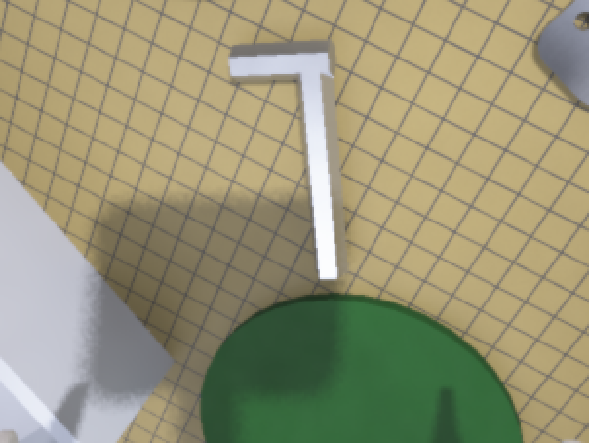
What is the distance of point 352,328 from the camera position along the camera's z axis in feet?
0.69

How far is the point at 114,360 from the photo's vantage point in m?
0.22

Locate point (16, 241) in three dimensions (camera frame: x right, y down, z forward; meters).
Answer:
(-0.078, 0.006, 0.212)

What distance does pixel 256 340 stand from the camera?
219 millimetres

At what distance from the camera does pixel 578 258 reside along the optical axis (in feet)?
0.62

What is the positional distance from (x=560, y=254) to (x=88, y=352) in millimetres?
129

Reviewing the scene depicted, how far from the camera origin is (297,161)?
0.648 feet

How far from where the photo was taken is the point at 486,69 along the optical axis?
176 millimetres

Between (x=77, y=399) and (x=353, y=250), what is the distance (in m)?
0.08

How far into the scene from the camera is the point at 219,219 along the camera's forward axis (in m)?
0.21

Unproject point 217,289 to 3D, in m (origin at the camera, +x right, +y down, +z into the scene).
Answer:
(-0.023, 0.020, 0.221)

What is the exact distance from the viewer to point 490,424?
0.21m
